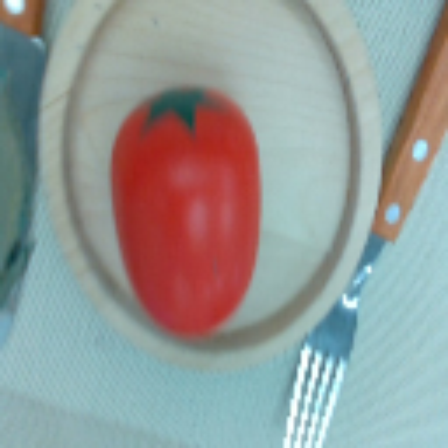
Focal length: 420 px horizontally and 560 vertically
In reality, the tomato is 53 millimetres wide.
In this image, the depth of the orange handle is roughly 188 millimetres.
